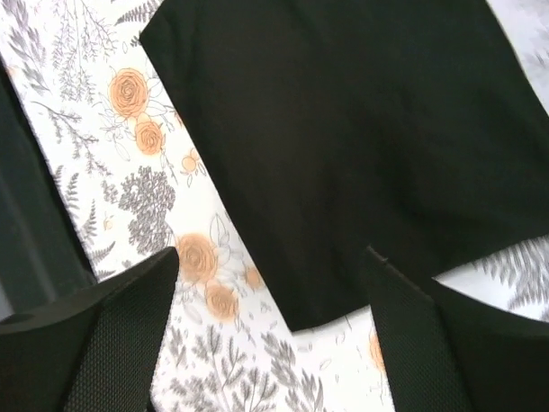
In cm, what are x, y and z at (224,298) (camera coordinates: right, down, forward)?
(-4.1, 7.5, 28.6)

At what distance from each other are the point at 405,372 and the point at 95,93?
0.31m

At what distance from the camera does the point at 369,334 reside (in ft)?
0.82

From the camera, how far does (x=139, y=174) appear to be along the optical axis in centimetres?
29.7

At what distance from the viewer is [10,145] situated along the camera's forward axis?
34.5 cm

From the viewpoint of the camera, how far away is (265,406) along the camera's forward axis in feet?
0.94

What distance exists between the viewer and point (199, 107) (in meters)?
0.26

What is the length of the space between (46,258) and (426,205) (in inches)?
13.88

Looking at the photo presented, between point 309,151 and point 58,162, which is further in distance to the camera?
point 58,162

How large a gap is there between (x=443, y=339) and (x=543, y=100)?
7.33 inches

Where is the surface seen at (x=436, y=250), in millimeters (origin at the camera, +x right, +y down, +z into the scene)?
(98, 27, 212)

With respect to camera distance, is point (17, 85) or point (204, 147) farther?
point (17, 85)

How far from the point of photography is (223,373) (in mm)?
297

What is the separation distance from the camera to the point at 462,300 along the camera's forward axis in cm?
8.9

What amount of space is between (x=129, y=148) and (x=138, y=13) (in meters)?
0.11

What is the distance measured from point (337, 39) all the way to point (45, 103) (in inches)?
10.66

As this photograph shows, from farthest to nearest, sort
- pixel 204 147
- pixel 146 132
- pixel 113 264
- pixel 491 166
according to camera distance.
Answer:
pixel 113 264
pixel 146 132
pixel 204 147
pixel 491 166

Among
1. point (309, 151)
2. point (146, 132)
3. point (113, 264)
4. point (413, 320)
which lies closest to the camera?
point (413, 320)

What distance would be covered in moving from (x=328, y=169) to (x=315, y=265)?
0.216ft

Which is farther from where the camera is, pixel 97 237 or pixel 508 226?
pixel 97 237

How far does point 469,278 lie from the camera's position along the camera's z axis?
0.22 m

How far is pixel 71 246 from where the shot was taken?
336 millimetres

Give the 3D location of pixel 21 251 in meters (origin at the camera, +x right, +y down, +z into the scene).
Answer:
(-0.263, 0.047, 0.361)
